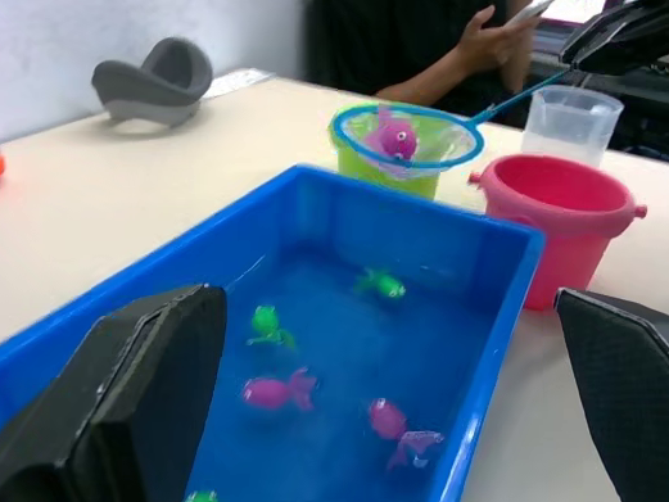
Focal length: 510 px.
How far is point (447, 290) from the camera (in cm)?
34.2
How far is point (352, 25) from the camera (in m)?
0.951
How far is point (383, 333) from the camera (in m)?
0.310
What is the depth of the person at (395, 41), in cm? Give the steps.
Real size: about 44.5 cm
Edge pixels: (306, 41), (530, 41)
Size in the image = 530 - 306 = 224 px
Distance from the camera = focal length * real size / size in the image = 510 * 44.5 / 224 = 101.3 cm
